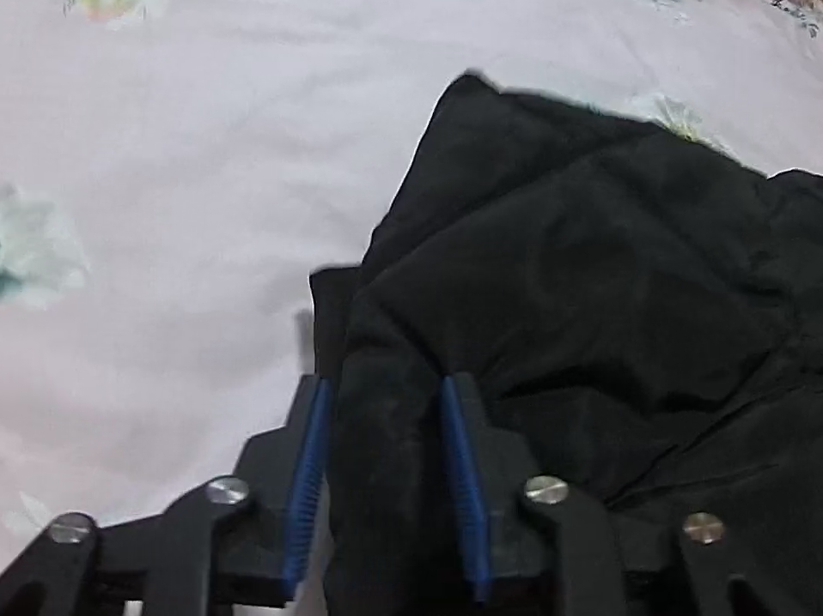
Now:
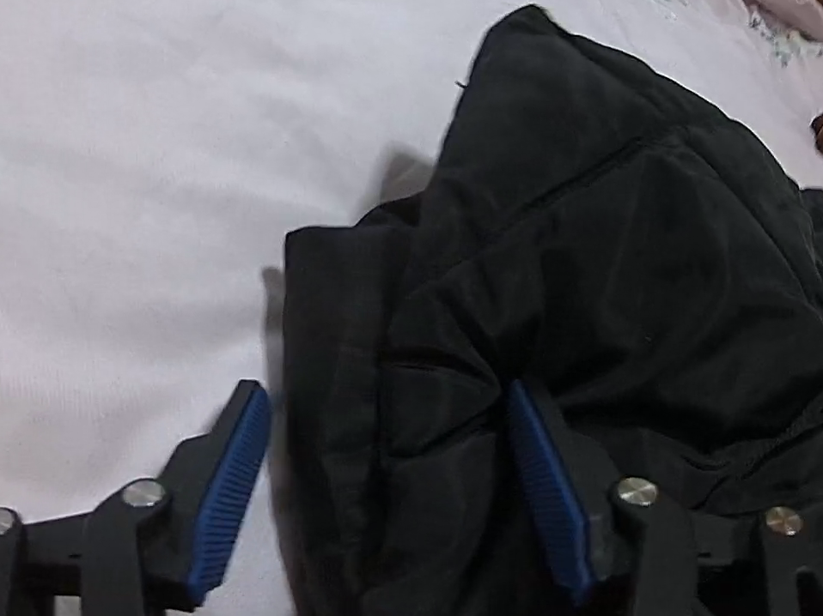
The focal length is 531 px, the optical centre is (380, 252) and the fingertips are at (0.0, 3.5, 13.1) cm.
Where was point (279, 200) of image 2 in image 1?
[306, 257]
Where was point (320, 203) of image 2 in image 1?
[339, 256]
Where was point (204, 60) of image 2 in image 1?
[236, 159]
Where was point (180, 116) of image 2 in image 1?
[222, 206]
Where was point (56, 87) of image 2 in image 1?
[125, 200]
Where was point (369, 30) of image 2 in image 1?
[373, 106]
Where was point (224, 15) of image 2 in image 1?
[248, 118]
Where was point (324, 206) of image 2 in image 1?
[342, 257]
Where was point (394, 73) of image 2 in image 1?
[396, 139]
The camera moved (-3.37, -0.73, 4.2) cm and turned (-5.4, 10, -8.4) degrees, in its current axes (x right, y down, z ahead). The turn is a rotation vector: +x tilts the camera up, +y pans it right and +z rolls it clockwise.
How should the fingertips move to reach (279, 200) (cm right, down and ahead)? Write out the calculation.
Same point in image 1: (306, 257)
Lens distortion: small
Without the rotation = (306, 257) rotated by (5.4, -10, 8.4) degrees = (212, 188)
Parallax in x = 212 - 279 = -67 px
Pixels from centre = 212 - 380 = -168 px
Depth = (focal length * move right - pixels from centre * move ahead) / parallax = (531 * (-3.37) - (-168) * 4.2) / (-67) = (-1789.47 - (-705.6)) / (-67) = -1083.87 / (-67) = 16.2 cm
Right of the camera = (x - centre x) * depth / focal length = (279 - 380) * 16.2 / 531 = -3.1 cm
Down from the camera = (y - centre y) * depth / focal length = (200 - 252) * 16.2 / 531 = -1.6 cm
Offset = (right, down, depth) - fingertips = (-3.1, -1.6, 16.2) - (0.0, 3.5, 13.1) = (-3.1, -5.1, 3.1) cm
Between the fingers? no
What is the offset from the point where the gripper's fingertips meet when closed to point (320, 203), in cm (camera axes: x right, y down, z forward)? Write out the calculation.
Same point in image 1: (339, 256)
Lens distortion: small
Without the rotation = (339, 256) rotated by (5.4, -10, 8.4) degrees = (247, 192)
Parallax in x = 247 - 320 = -73 px
Pixels from centre = 247 - 380 = -133 px
Depth = (focal length * move right - pixels from centre * move ahead) / parallax = (531 * (-3.37) - (-133) * 4.2) / (-73) = (-1789.47 - (-558.6)) / (-73) = -1230.87 / (-73) = 16.9 cm
Right of the camera = (x - centre x) * depth / focal length = (320 - 380) * 16.9 / 531 = -1.9 cm
Down from the camera = (y - centre y) * depth / focal length = (203 - 252) * 16.9 / 531 = -1.6 cm
Offset = (right, down, depth) - fingertips = (-1.9, -1.6, 16.9) - (0.0, 3.5, 13.1) = (-1.9, -5.1, 3.8) cm
Between the fingers? no
